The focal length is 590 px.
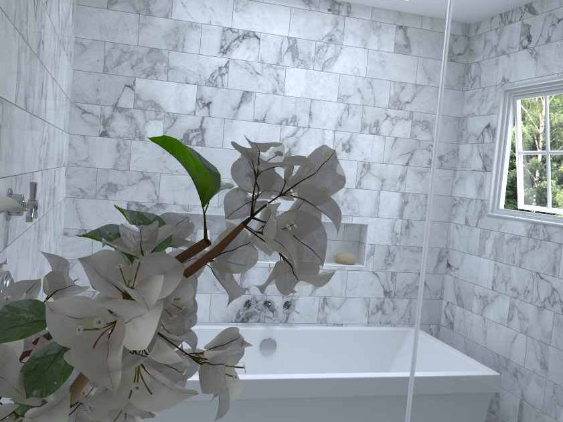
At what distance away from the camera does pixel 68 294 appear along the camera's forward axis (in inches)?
21.2

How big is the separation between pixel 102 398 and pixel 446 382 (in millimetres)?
3808

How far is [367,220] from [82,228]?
250 centimetres

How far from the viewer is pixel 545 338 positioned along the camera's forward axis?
3950mm

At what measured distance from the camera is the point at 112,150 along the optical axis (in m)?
5.43

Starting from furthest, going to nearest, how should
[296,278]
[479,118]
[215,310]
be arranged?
[479,118] > [215,310] > [296,278]

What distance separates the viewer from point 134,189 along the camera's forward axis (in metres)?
5.33

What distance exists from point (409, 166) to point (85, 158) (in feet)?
9.62

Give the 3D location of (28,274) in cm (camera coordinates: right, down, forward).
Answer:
(-174, 44, 408)

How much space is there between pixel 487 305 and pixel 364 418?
1.38 meters

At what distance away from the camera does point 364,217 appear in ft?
17.0

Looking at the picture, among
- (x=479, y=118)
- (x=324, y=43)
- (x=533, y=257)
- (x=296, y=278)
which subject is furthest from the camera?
(x=324, y=43)

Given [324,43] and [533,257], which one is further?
[324,43]

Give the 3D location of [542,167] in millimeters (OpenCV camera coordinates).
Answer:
(2119, -353, 4812)

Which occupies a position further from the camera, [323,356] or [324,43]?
[324,43]

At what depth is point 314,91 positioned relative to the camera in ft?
18.4

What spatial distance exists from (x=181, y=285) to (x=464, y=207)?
500cm

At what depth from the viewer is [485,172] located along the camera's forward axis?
16.6ft

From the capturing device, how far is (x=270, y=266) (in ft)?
16.5

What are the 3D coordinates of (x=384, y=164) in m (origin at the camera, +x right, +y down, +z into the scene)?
(0.93, -0.42, 5.38)

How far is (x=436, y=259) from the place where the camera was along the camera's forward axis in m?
5.03

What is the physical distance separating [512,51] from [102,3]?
151 inches

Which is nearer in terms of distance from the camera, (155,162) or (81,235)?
(81,235)
